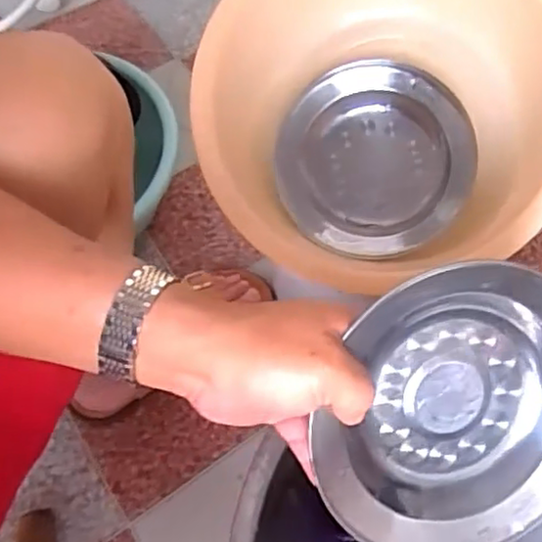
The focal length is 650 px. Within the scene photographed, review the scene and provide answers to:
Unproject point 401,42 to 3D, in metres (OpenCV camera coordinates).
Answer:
(0.132, -0.231, 0.634)

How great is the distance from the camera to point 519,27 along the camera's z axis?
55.4 centimetres

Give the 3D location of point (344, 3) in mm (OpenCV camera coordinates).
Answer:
(73, -264, 623)

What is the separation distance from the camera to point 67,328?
35.9 centimetres

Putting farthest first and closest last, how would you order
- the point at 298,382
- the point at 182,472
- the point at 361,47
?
the point at 182,472 → the point at 361,47 → the point at 298,382

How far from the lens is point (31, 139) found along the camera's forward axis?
1.363 feet

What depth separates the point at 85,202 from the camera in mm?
446

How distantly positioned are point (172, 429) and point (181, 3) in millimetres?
703

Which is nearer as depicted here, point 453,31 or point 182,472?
point 453,31

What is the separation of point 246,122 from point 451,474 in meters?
0.362

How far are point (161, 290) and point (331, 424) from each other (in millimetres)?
131

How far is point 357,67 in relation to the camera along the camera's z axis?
61.8cm

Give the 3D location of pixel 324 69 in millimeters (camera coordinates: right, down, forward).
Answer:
(55, -206, 654)

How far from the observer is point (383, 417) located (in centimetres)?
40.8

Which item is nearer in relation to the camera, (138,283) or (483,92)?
(138,283)

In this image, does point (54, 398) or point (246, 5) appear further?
point (246, 5)

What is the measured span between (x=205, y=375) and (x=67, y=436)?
52.3 centimetres

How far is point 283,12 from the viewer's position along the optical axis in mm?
612

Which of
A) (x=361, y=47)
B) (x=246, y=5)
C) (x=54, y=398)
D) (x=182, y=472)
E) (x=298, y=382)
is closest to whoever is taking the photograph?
(x=298, y=382)

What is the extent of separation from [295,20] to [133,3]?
580 millimetres

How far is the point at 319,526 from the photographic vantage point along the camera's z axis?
52.8 cm

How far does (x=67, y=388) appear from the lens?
0.543m

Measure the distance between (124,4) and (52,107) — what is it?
0.752 m
